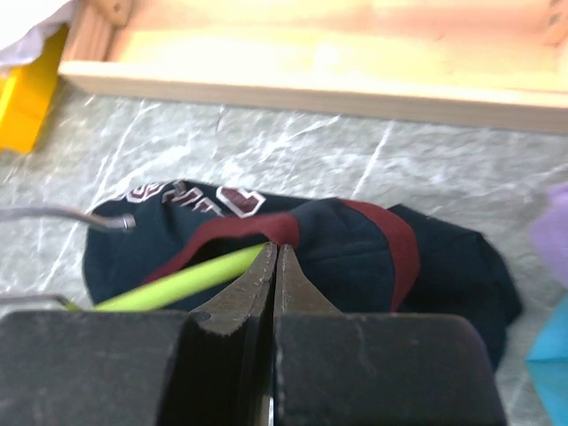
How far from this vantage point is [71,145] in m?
0.451

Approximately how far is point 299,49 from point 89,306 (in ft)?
1.285

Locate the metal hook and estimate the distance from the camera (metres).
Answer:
[98,219], 0.375 metres

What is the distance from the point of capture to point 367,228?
223 mm

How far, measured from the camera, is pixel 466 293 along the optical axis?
0.933 feet

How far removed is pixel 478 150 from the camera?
363 mm

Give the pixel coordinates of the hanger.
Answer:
[178, 280]

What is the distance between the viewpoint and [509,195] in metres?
0.349

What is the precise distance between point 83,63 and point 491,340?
0.507m

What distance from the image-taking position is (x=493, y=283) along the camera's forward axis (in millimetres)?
286

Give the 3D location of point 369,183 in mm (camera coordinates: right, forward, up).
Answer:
(85, 376, 30)

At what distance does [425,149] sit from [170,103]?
31.0 centimetres

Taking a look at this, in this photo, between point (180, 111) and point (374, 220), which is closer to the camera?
point (374, 220)

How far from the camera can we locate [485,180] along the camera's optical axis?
35.6 centimetres

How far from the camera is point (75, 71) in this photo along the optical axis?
408 millimetres

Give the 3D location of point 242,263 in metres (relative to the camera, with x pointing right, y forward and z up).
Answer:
(-0.022, 0.160, -0.024)

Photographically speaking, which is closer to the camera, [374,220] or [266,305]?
[266,305]

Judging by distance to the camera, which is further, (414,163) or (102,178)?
(102,178)

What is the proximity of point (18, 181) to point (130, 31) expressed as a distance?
0.248 metres
